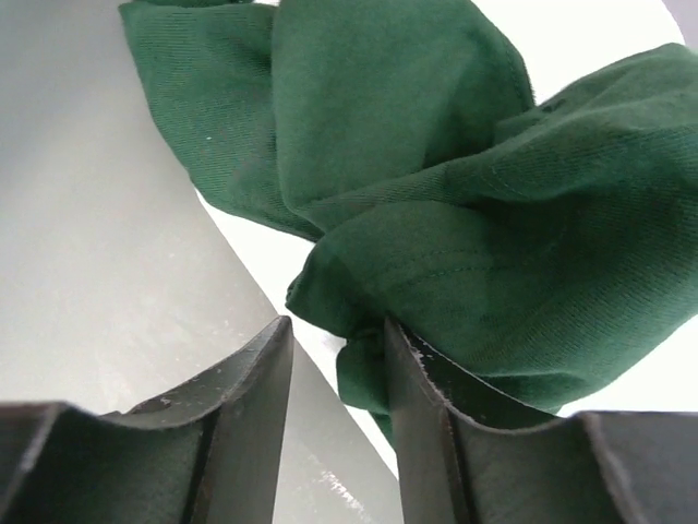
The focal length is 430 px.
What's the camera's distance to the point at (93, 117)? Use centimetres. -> Its depth is about 17.1 centimetres.
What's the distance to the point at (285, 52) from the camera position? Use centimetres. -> Around 12.0 centimetres.
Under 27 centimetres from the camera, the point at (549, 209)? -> yes
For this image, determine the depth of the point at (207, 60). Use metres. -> Around 0.130 metres.
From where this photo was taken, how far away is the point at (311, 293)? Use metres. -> Approximately 0.139 metres.
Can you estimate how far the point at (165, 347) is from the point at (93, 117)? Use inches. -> Roughly 3.9 inches in a straight line.
